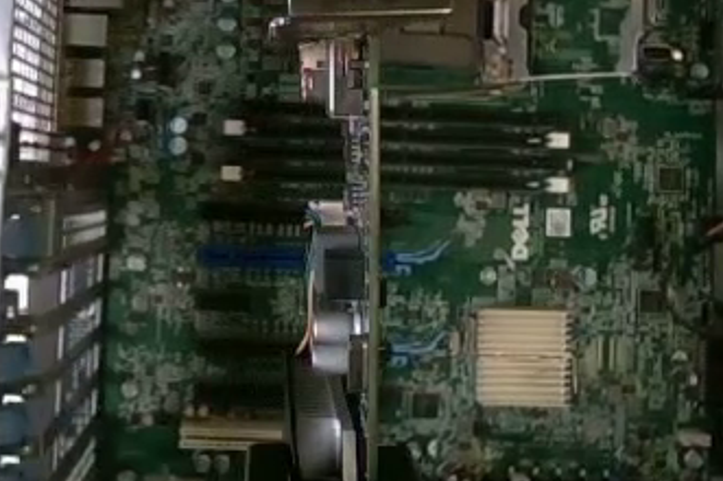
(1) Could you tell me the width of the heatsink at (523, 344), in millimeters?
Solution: I'd estimate 45 mm.
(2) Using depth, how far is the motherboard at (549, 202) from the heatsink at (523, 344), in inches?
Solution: Close to 2.7 in.
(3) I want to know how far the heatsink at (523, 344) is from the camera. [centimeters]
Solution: I'd say 39.7 cm.
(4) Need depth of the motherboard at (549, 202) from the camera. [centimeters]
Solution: About 40.7 cm.
